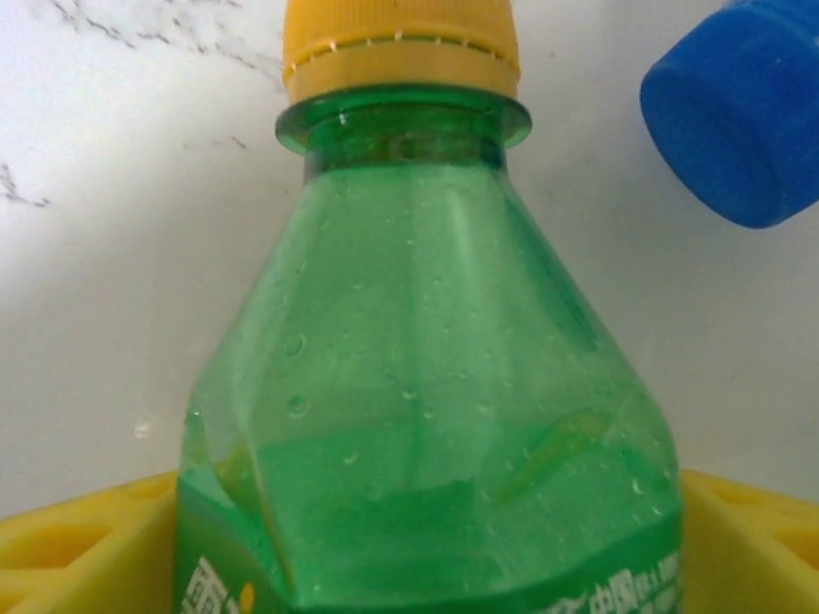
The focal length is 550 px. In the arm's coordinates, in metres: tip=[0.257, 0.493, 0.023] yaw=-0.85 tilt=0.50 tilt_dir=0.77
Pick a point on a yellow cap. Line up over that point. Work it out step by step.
Yellow cap: at (401, 22)
Where the gripper would land: (443, 495)
Gap right in the picture ≈ -0.003 m
Gap up in the picture ≈ 0.063 m
Picture right, in the arm's axes = (cos(yaw), sin(yaw)) = (cos(-0.85), sin(-0.85)) = (0.660, -0.751)
Picture up, in the arm's axes = (-sin(yaw), cos(yaw)) = (0.751, 0.660)
Move = gap right * picture right + gap up * picture up = -0.003 * (0.660, -0.751) + 0.063 * (0.751, 0.660) = (0.045, 0.044) m
New position = tip + move = (0.257, 0.493) + (0.045, 0.044) = (0.302, 0.537) m
Length of the move = sqrt(0.045^2 + 0.044^2) = 0.063 m
Lined up before the move (within 0.02 m)? 0.063 >= 0.02, so no
